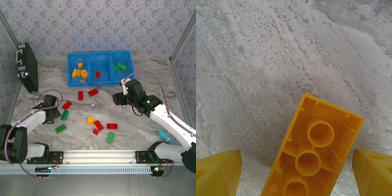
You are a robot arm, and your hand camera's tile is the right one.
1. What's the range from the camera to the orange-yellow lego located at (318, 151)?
Its depth is about 89 mm.
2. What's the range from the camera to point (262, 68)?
Its depth is about 99 mm.
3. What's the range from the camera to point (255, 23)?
Its depth is about 97 mm.
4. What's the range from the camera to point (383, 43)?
Its depth is about 97 mm.
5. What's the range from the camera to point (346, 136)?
Its depth is about 82 mm.
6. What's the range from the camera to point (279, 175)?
Its depth is about 84 mm.
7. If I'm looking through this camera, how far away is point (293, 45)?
It's roughly 98 mm from the lens.
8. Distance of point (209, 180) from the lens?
61 mm from the camera.
